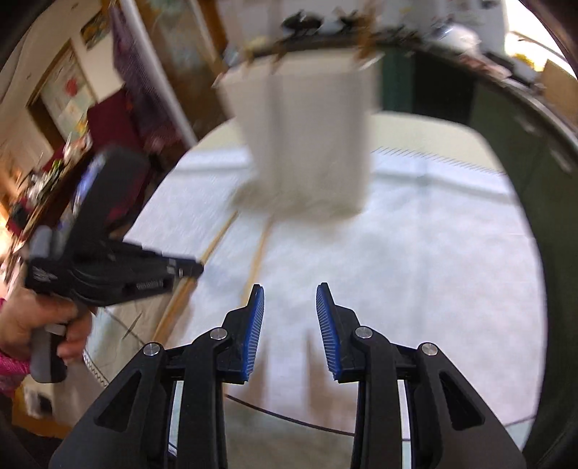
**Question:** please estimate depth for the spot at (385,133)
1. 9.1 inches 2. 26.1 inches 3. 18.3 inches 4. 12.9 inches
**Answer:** 4

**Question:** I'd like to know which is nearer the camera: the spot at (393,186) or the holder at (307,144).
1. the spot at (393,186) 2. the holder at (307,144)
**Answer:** 2

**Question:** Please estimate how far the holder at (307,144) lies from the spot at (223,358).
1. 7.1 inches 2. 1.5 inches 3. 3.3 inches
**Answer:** 1

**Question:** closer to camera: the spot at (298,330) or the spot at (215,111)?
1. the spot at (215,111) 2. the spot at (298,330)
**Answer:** 2

